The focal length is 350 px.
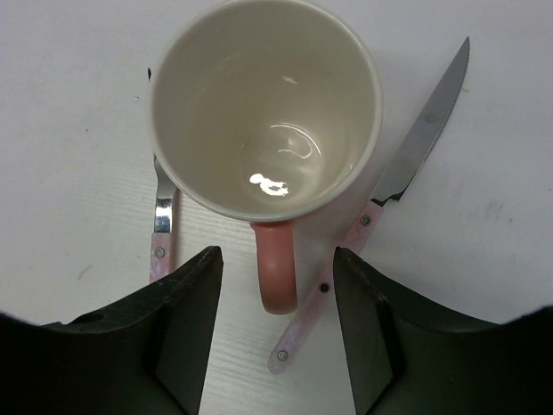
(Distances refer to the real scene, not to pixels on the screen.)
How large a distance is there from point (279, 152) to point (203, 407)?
160 mm

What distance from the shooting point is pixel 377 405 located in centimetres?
8.1

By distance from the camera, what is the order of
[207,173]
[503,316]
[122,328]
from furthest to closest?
[503,316]
[207,173]
[122,328]

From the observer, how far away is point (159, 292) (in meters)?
0.093

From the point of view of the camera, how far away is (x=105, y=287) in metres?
0.219

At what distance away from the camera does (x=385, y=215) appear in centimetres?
21.2

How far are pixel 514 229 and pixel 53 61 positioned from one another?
0.317 m

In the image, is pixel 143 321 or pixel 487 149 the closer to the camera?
pixel 143 321

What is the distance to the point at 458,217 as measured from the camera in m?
0.208

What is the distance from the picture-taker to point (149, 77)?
0.230 meters

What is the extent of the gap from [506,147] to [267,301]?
0.581ft

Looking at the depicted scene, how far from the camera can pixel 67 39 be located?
0.239 metres

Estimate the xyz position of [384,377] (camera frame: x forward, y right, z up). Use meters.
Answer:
(0.074, 0.023, -0.036)

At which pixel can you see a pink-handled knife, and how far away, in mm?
(399,184), 212 mm

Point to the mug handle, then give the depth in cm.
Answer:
(279, 274), 12.7 cm

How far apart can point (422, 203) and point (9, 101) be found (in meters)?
0.282

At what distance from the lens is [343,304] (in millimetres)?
122

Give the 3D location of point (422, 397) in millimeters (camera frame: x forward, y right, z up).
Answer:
(61, 25, -33)

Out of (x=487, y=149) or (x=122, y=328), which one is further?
(x=487, y=149)
